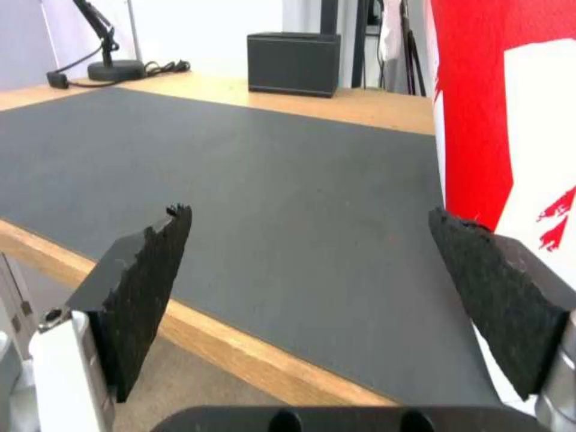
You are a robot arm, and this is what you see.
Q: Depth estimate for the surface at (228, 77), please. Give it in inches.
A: 33.8 in
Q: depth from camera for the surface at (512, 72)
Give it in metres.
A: 0.132 m
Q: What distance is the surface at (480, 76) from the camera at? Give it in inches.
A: 5.9 in
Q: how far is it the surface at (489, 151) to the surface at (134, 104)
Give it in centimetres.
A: 65.4 cm
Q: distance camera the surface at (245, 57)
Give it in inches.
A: 33.8 in
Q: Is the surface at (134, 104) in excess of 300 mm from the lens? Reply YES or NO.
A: YES
